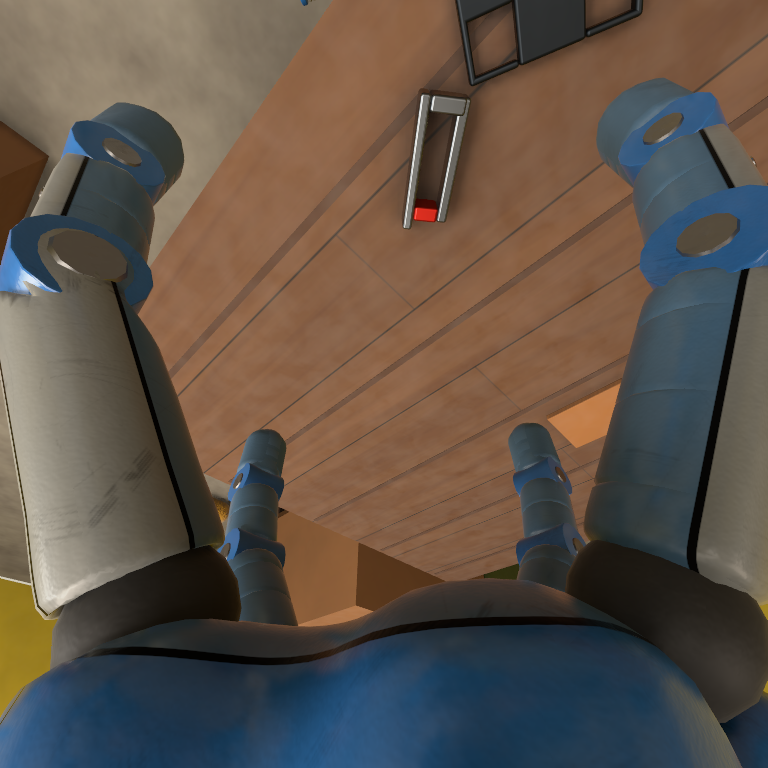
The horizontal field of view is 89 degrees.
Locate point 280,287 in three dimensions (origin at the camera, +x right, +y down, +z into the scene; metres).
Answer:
(-0.132, -0.123, 0.501)

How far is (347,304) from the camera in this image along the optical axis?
0.518 m

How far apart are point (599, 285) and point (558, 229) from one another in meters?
0.103

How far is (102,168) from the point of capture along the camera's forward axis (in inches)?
2.79

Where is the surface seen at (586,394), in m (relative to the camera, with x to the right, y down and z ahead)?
(0.327, 0.017, 0.635)

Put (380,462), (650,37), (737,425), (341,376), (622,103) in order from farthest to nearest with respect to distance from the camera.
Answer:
1. (380,462)
2. (341,376)
3. (650,37)
4. (622,103)
5. (737,425)

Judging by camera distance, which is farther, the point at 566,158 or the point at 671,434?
the point at 566,158

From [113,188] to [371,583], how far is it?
1604 millimetres

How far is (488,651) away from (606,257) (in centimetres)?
54.4

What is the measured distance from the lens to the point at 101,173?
0.070 meters

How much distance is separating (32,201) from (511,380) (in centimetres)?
142.1

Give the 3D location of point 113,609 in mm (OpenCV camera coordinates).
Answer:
(-27, 23, 40)

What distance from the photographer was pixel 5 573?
303.0 centimetres

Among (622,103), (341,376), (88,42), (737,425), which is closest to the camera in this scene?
(737,425)

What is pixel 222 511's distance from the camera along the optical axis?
2.222 m

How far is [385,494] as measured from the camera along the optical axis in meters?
0.845

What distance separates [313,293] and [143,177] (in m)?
0.438

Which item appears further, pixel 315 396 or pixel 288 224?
pixel 315 396

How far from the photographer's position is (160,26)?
0.878m

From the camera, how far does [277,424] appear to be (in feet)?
2.248

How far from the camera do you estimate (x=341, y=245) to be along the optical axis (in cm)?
46.2

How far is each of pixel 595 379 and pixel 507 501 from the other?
372mm

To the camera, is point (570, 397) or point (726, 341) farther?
point (570, 397)
